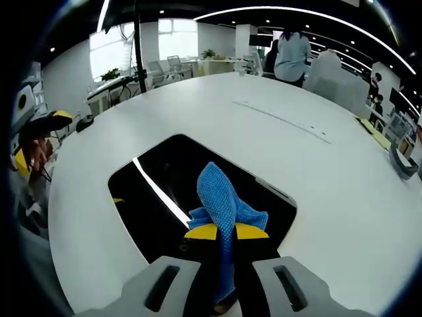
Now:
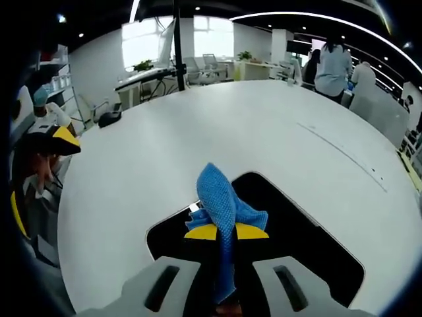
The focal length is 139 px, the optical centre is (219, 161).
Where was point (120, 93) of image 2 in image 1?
[90, 104]
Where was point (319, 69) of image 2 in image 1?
[278, 57]
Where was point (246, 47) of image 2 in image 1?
[210, 45]
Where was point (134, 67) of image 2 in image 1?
[102, 76]
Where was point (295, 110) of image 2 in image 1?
[235, 93]
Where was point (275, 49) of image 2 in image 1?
[239, 44]
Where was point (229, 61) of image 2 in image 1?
[193, 61]
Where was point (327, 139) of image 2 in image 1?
[259, 108]
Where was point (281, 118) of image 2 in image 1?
[218, 100]
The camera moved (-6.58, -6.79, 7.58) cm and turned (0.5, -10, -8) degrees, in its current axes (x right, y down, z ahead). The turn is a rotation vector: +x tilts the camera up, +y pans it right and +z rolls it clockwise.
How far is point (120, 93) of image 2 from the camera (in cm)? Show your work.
Same point in image 1: (90, 104)
Lens distortion: too large to triangulate
Depth ≈ 172.9 cm
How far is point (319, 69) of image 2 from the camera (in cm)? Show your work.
Same point in image 1: (278, 57)
Lens distortion: too large to triangulate
Depth ≈ 109.7 cm
